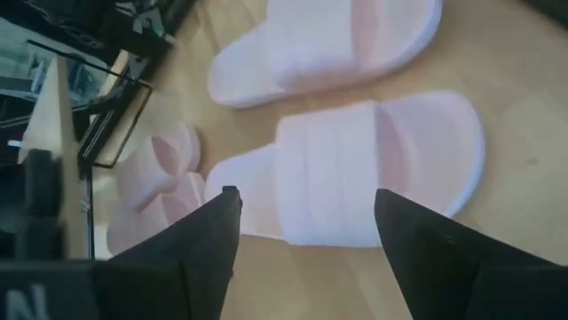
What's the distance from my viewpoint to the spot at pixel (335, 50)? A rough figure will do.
9in.
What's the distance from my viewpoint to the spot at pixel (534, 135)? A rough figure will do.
6in.
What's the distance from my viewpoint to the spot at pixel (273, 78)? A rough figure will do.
10in.
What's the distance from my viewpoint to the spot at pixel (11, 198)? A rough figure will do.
10in.
